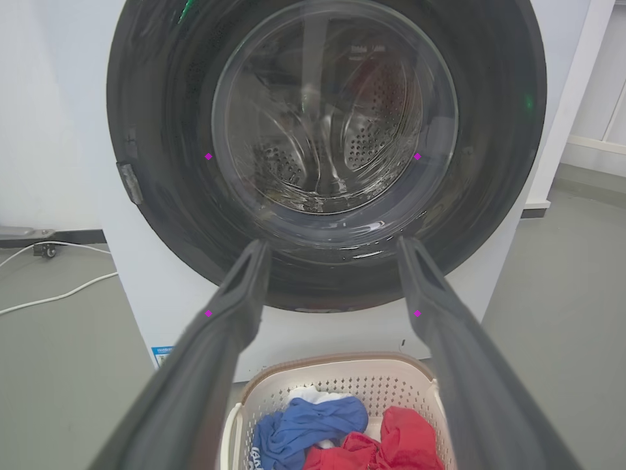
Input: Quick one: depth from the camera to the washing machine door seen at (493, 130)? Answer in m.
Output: 0.367 meters
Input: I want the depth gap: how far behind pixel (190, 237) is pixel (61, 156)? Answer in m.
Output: 0.541 meters
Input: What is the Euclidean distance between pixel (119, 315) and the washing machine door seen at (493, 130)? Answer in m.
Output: 0.894 meters
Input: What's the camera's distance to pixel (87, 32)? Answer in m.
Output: 0.326 meters
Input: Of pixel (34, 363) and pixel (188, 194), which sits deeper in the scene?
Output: Pixel (34, 363)
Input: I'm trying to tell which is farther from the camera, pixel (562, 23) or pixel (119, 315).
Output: Pixel (119, 315)
